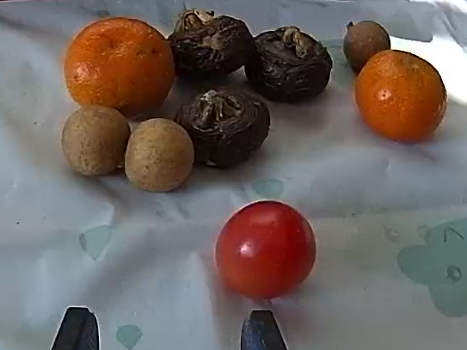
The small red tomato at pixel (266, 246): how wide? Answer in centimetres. 3.0cm
